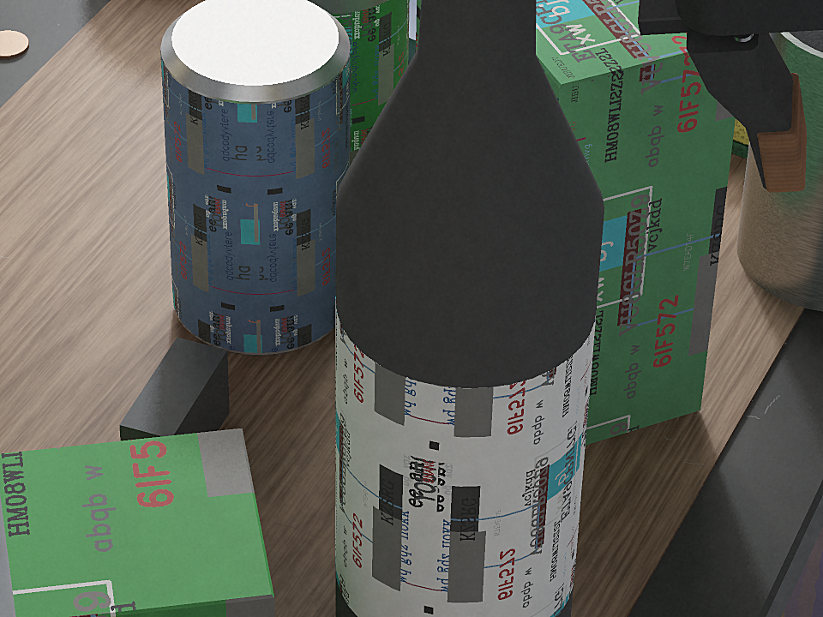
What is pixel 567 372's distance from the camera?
2.526 ft

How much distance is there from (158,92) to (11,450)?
0.221m

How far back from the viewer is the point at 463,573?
0.804 m

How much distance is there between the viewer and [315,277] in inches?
38.30

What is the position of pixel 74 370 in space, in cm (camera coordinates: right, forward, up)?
(-12.3, 98.4, -2.3)

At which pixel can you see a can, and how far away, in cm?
[255, 170], 93.2 cm

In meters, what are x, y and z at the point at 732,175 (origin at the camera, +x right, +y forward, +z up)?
(0.129, 1.082, 0.054)

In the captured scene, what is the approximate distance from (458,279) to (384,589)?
129 mm

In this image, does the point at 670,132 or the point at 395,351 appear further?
the point at 670,132

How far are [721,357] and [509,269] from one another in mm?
280

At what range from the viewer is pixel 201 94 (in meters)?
0.917

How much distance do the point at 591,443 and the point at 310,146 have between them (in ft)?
0.480

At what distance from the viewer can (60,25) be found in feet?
3.797

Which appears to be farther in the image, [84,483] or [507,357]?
[84,483]

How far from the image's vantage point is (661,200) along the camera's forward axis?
898 millimetres

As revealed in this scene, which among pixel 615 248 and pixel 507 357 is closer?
pixel 507 357

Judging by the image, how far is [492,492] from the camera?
78.4 centimetres

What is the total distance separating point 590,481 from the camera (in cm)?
94.5
